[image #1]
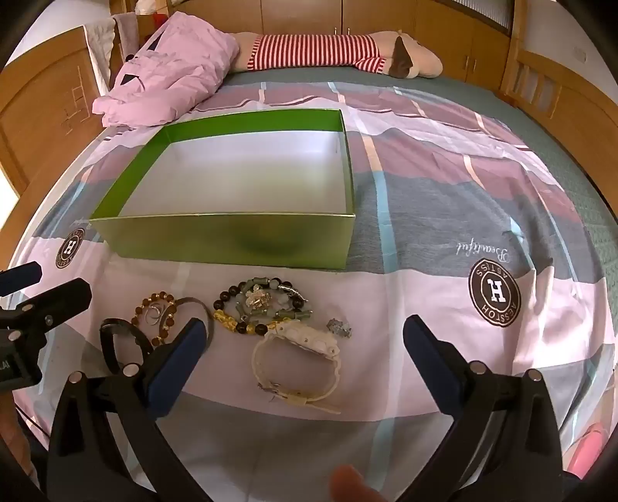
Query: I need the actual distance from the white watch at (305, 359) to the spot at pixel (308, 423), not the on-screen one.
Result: 5 centimeters
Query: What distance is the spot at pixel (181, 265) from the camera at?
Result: 23 centimeters
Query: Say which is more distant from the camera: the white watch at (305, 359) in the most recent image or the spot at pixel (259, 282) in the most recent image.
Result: the spot at pixel (259, 282) in the most recent image
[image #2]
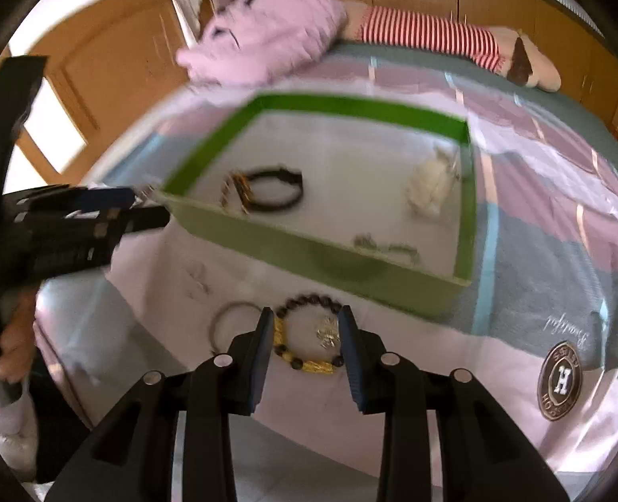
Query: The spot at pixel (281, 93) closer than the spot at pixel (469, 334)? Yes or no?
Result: no
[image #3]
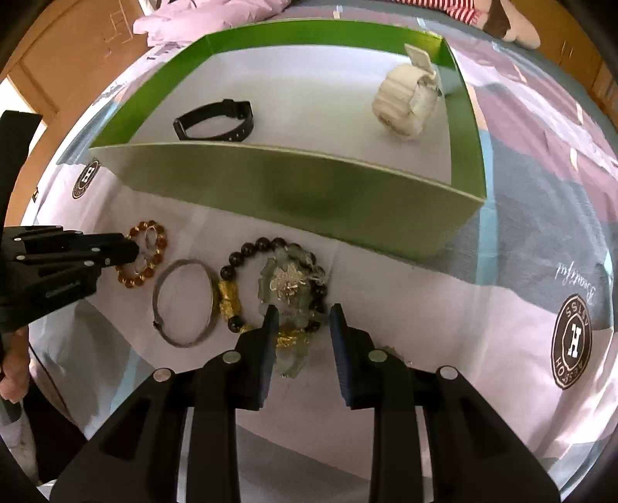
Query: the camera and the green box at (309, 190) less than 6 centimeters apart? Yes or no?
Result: no
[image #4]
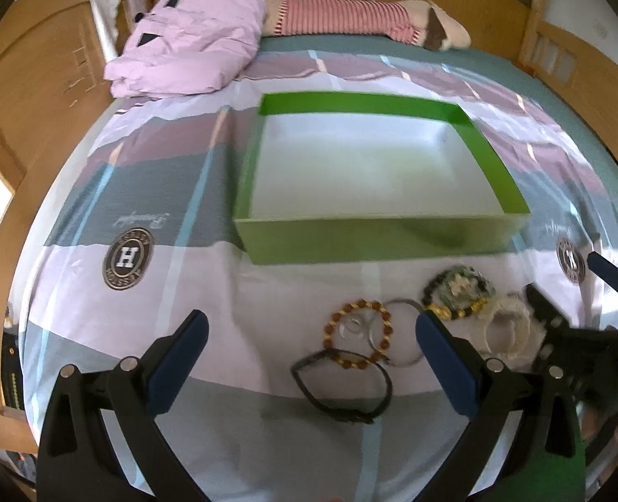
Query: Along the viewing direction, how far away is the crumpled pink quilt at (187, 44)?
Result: 39 centimeters
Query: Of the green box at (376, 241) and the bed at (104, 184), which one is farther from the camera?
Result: the bed
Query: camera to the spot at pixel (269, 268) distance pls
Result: 24 centimeters
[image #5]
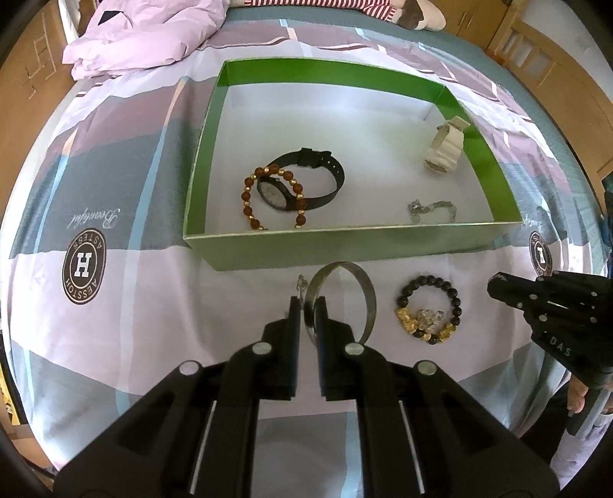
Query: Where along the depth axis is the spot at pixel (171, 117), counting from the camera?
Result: 23 centimeters
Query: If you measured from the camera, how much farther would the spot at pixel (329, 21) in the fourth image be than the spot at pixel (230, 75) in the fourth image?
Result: 21 centimeters
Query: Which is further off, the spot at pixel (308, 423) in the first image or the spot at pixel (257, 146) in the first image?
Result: the spot at pixel (257, 146) in the first image
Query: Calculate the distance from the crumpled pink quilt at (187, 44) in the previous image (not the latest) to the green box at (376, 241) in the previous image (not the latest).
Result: 61 centimeters
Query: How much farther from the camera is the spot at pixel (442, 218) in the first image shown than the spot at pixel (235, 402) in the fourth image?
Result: 8 centimeters
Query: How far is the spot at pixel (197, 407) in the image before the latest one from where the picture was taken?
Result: 17 centimeters
